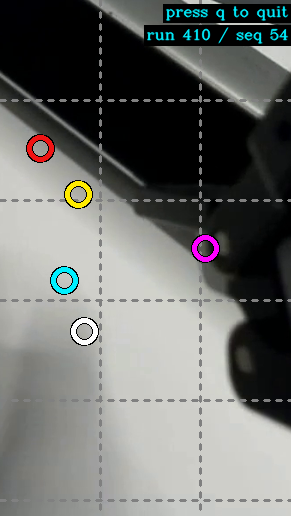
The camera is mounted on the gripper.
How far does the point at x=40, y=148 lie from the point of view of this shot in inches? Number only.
9.4
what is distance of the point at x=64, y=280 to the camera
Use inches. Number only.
7.7
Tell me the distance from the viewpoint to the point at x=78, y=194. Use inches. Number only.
9.1
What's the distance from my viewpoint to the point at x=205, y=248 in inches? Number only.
4.9
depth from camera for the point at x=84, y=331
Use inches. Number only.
7.3
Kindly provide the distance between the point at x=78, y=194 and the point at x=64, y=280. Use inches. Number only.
1.8
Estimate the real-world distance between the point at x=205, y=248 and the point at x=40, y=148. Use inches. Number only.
5.2
